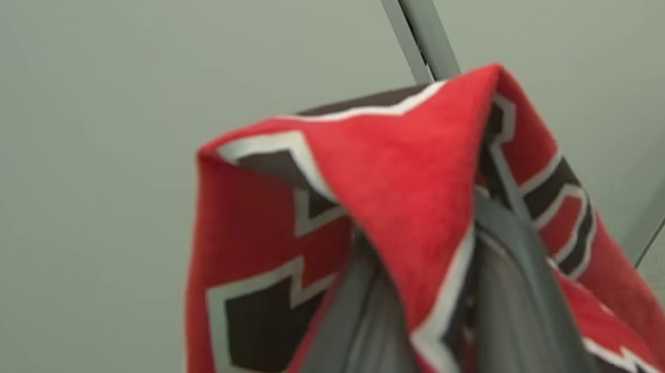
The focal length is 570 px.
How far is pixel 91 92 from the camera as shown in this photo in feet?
1.66

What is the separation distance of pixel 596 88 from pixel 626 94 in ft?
0.35

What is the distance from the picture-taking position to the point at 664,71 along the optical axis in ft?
3.61

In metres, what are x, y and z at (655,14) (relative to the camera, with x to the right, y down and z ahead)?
(0.697, -0.366, 1.086)

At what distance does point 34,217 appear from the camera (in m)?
0.49

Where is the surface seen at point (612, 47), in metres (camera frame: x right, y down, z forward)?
(0.534, -0.261, 0.984)

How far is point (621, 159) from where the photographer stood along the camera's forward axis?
100.3 centimetres

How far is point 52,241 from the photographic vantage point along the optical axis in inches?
19.61

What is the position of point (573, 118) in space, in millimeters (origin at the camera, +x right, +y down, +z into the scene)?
(411, -113, 908)

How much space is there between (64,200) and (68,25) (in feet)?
0.47

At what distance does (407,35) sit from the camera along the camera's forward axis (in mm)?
709

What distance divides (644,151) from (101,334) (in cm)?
98.5

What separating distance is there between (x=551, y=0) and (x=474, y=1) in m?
0.20

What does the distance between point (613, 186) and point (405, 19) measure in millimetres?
543

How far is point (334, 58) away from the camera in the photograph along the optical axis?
0.65 m

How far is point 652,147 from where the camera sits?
1.07 m

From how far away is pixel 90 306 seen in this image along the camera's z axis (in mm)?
517
